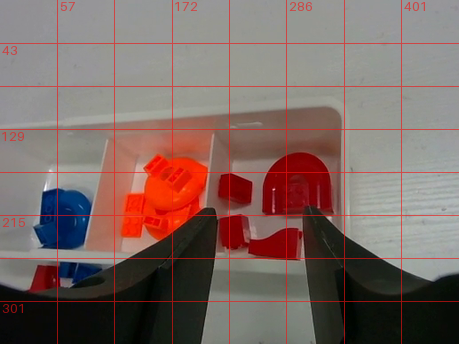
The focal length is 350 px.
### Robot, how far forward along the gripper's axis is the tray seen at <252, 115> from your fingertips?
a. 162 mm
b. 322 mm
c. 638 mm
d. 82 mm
d.

